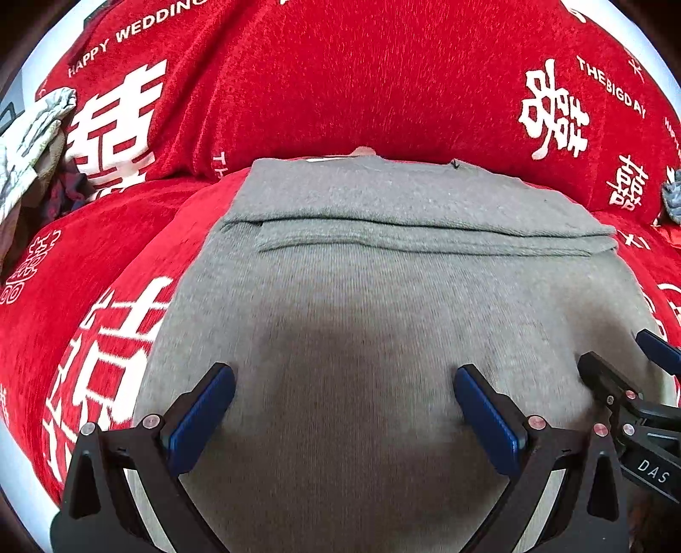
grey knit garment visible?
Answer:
yes
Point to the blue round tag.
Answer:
The camera can't see the blue round tag from here.
